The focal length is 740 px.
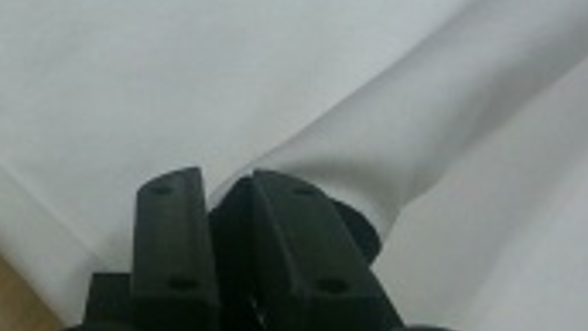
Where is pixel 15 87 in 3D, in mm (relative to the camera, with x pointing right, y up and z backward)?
(-67, 19, -170)

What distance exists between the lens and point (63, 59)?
0.580ft

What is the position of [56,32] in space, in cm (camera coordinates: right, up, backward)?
(-6.0, 3.4, -18.0)

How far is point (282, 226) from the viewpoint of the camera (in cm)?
9.0

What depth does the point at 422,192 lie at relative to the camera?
0.180 meters

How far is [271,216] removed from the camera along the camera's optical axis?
0.093 metres

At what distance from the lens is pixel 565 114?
20.8 centimetres

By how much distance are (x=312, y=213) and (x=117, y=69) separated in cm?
10.0

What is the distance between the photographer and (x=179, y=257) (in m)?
0.083

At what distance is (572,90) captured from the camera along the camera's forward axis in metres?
0.213

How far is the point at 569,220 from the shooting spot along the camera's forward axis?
0.189m

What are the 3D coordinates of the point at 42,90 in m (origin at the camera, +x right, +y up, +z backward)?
(-0.060, 0.018, -0.171)

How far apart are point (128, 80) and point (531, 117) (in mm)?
103

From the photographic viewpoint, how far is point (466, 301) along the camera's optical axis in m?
0.172
